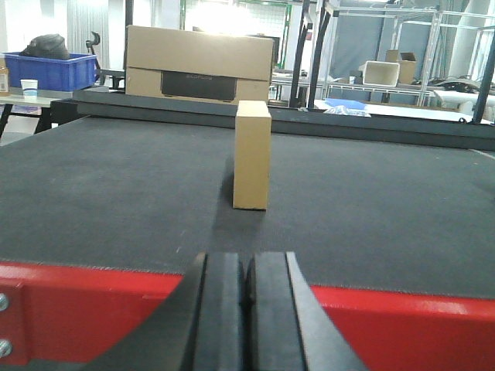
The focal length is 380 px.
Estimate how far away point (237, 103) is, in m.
1.247
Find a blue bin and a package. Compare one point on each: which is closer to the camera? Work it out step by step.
Blue bin: at (51, 69), depth ≈ 181.5 cm
Package: at (252, 154), depth ≈ 56.6 cm
Compare the depths: 56.6 < 181.5
Closer to the camera: package
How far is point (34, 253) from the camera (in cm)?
42.6
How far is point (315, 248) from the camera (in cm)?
50.8
